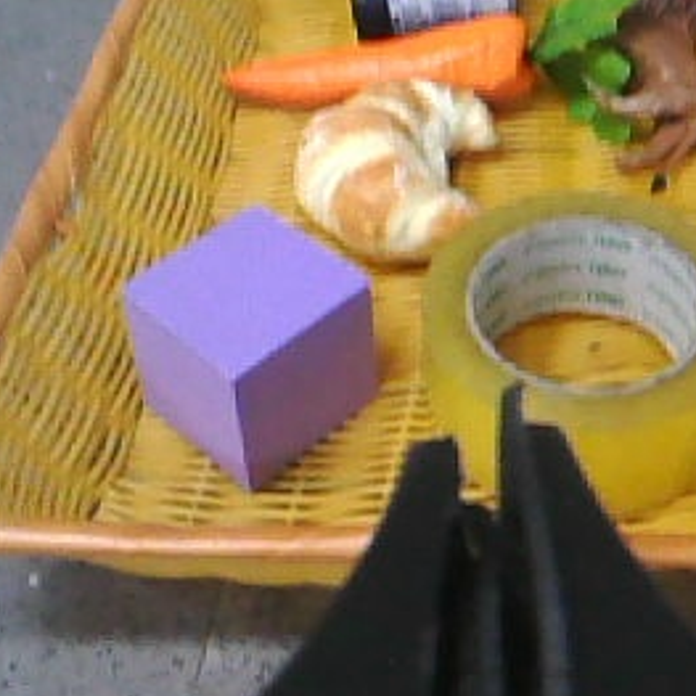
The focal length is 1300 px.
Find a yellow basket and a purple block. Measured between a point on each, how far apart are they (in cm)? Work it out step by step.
Yellow basket: pixel (41, 448), depth ~ 41.8 cm
Purple block: pixel (252, 321), depth ~ 41.4 cm
Gap in the image plane ~ 7.9 cm
Depth gap = 41.8 - 41.4 = 0.4 cm
Distance = sqrt(gap in the image plane**2 + depth gap**2) = sqrt(7.9**2 + 0.4**2) = 7.9 cm
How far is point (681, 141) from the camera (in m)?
0.560
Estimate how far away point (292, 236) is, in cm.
44.4
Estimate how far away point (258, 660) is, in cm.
40.1
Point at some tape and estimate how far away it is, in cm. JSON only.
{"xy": [623, 260], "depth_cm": 46.9}
